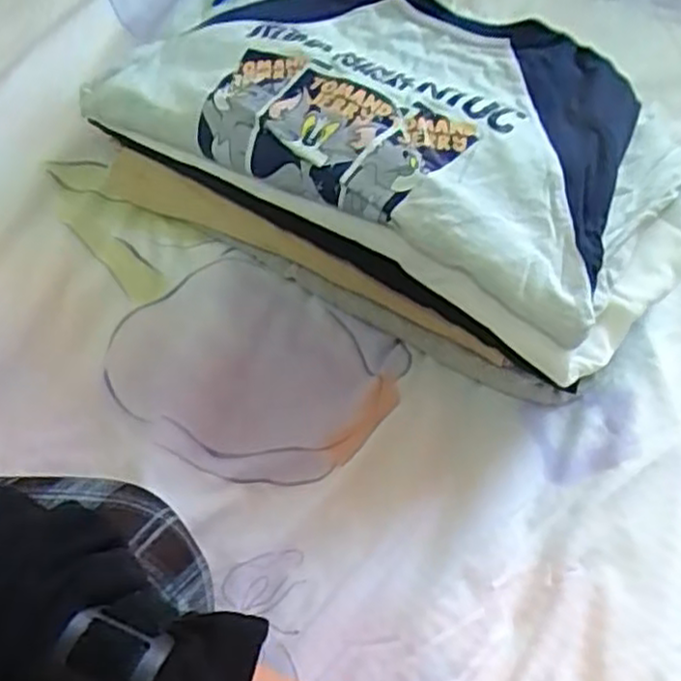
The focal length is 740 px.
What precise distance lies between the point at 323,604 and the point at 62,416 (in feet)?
0.67

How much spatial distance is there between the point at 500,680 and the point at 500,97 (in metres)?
0.37

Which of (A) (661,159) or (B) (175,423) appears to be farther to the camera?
(A) (661,159)

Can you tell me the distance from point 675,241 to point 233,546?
1.174 feet

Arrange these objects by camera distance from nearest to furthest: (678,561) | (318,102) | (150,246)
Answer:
(678,561), (318,102), (150,246)

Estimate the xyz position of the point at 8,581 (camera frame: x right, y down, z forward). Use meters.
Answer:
(-0.112, 0.081, 0.244)

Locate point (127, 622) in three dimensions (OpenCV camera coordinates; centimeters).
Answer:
(-7.3, 9.6, 25.0)

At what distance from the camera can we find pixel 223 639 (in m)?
0.26

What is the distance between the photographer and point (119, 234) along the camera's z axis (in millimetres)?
565

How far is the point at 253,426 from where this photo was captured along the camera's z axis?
483 mm

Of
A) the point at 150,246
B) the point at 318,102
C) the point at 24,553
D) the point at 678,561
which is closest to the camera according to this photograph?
the point at 24,553

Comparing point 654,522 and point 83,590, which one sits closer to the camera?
point 83,590

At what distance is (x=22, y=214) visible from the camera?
562mm

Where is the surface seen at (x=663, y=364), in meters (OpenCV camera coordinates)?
(0.226, 0.017, 0.529)

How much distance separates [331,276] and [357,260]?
0.162 ft

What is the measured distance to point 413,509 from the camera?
46.2cm

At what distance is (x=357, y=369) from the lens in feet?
1.70

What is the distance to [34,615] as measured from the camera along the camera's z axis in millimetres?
242

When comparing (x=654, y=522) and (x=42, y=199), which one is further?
(x=42, y=199)

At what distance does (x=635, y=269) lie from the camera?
1.605 feet

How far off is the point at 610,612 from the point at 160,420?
293 millimetres

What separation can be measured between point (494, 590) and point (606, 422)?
14.2 centimetres

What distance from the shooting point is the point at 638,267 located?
1.617ft
